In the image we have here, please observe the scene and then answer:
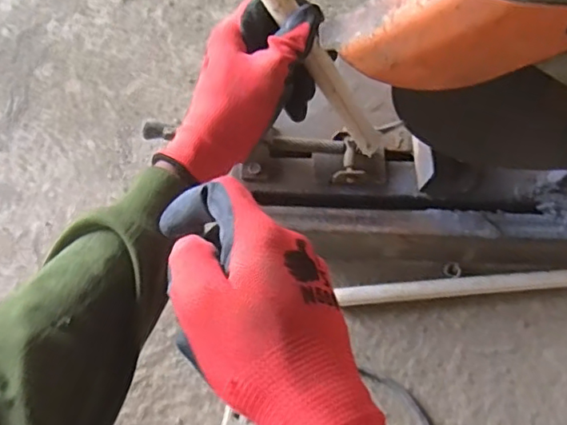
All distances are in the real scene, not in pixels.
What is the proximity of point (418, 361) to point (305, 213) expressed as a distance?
0.220 m

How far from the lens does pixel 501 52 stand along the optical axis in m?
0.322

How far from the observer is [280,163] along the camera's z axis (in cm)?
67.5

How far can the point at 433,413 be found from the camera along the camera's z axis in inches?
26.09

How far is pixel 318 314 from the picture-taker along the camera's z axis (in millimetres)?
273

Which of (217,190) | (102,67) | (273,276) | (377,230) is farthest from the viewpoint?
(102,67)

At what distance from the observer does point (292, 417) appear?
0.801 feet

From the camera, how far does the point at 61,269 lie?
333 millimetres

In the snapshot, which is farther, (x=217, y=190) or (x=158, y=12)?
(x=158, y=12)

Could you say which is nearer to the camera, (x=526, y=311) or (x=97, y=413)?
(x=97, y=413)

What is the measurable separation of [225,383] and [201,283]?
4.4 cm

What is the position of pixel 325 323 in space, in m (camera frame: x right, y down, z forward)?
(0.020, 0.052, 0.274)

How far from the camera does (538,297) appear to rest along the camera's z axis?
27.76 inches

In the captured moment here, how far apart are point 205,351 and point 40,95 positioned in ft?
2.232

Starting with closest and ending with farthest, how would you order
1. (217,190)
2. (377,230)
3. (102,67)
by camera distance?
(217,190)
(377,230)
(102,67)

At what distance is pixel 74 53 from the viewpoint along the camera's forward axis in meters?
0.832

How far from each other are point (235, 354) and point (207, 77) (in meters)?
0.217

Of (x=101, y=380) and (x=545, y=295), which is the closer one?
(x=101, y=380)

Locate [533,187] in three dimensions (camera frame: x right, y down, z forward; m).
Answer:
(0.301, -0.032, 0.675)

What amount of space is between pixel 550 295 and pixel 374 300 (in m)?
0.219

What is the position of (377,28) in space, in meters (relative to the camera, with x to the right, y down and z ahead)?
(0.056, -0.111, 0.329)

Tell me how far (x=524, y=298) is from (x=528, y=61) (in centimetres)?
45.1

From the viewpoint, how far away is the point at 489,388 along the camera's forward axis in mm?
672
